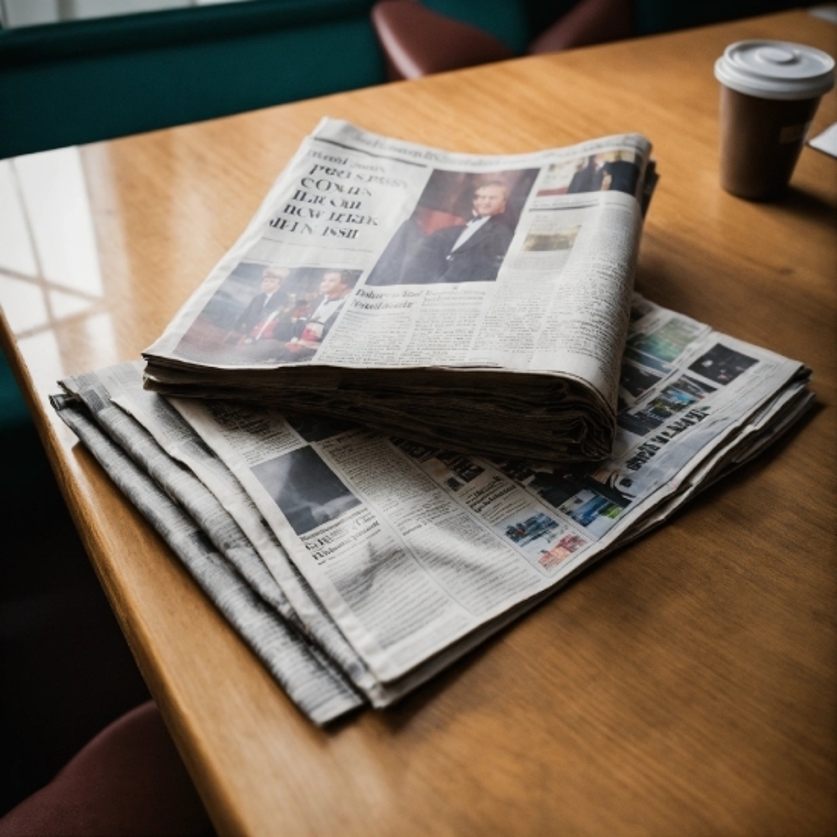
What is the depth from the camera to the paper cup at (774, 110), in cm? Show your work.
Opposite edges: (771, 39), (771, 198)
Real span across the view ≈ 16.3 cm
Span in pixels = 198 - 39 = 159 px
Focal length ≈ 870 px
Depth = focal length × real span / span in pixels = 870 × 16.3 / 159 = 89.2 cm
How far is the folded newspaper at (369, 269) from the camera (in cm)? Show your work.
Opposite edges: (143, 352), (623, 352)
Real span across the view ≈ 36.6 cm
Span in pixels = 623 - 143 = 480 px
Depth = focal length × real span / span in pixels = 870 × 36.6 / 480 = 66.3 cm
